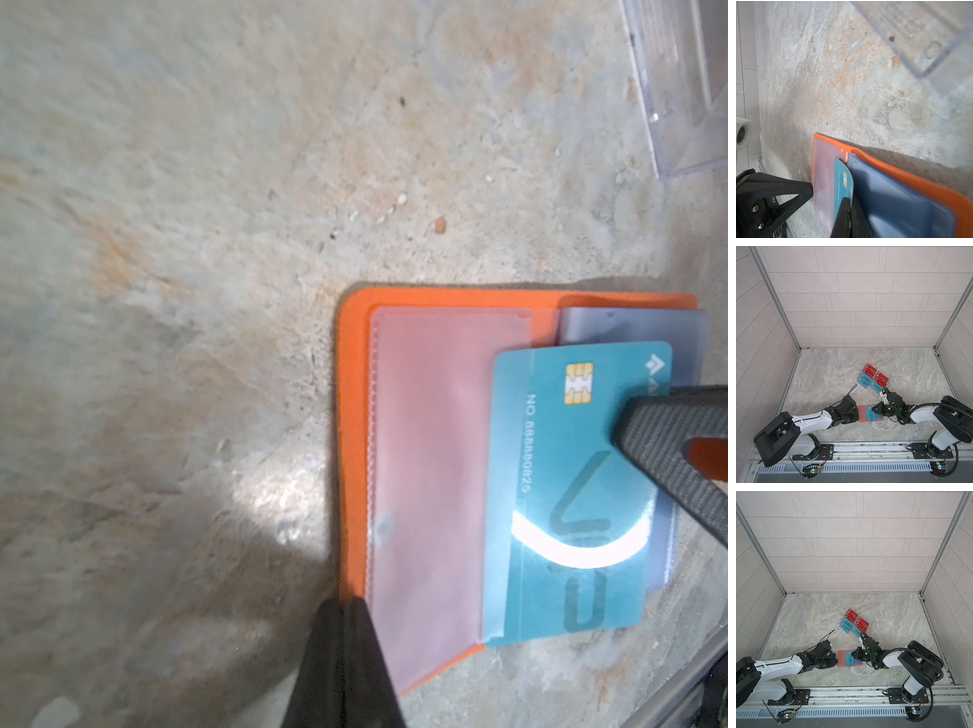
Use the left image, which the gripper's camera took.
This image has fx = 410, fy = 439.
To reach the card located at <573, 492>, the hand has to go right.
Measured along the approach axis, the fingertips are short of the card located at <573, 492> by 32 millimeters.
